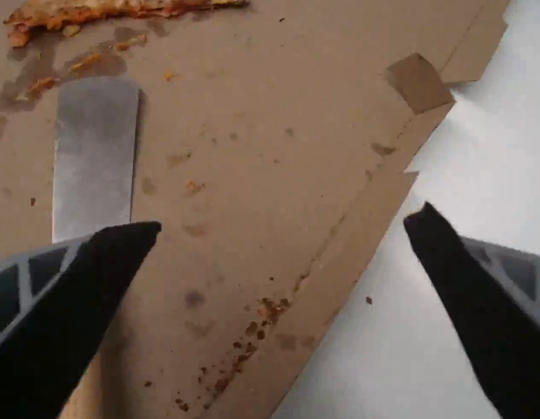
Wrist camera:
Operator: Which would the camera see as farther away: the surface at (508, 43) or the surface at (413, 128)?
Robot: The surface at (508, 43).
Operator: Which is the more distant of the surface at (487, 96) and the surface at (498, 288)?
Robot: The surface at (487, 96).
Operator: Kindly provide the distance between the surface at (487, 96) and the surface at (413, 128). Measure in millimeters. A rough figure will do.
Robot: 112mm.
